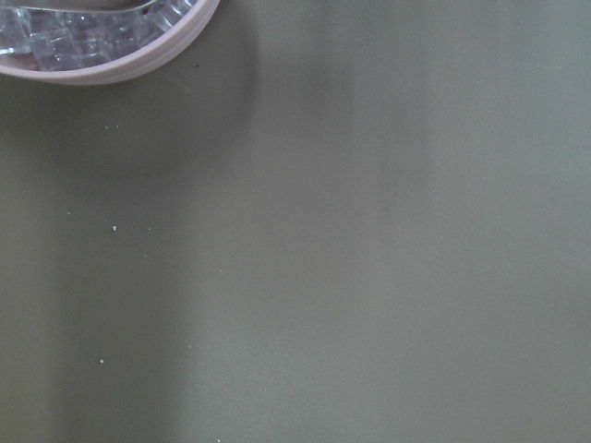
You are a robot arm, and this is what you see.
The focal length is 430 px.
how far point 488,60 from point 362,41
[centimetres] 9.6 cm.
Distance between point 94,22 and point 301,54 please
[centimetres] 13.9 cm.
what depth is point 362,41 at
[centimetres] 31.7 cm.
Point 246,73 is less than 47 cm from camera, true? Yes.
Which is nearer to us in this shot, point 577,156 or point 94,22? Point 94,22.
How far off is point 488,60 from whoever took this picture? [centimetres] 32.1 cm.
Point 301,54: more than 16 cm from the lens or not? Yes.
